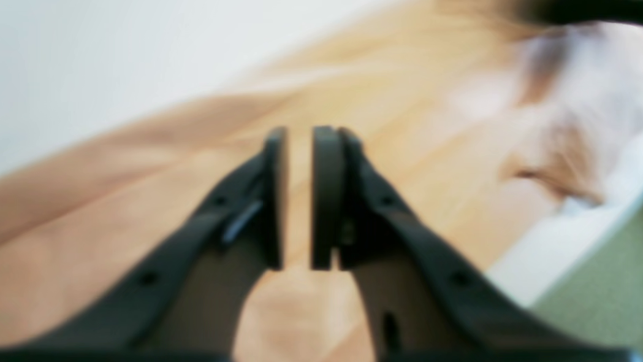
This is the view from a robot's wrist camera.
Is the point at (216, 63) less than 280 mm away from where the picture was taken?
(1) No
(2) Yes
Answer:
2
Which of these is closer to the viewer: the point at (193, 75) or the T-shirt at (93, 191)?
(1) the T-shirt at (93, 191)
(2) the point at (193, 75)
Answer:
1
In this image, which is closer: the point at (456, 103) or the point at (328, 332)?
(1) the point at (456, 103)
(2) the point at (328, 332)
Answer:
2
